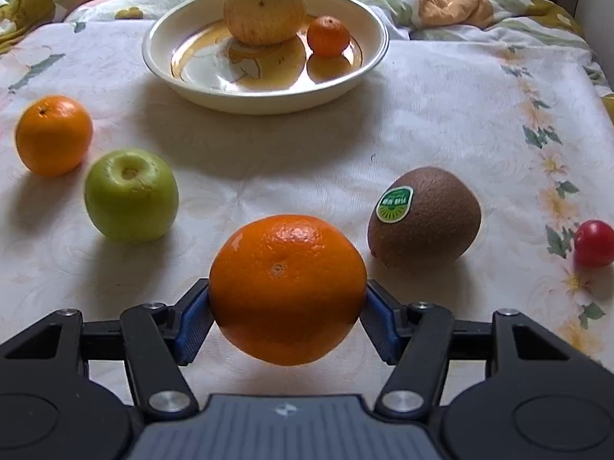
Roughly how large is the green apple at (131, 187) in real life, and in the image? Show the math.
Real size: about 4.7 cm
Endpoints: (131, 148), (131, 243)
Apparent size = 243 - 148 = 95 px
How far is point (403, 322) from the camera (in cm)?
9.4
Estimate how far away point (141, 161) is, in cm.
18.6
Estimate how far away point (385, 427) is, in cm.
5.0
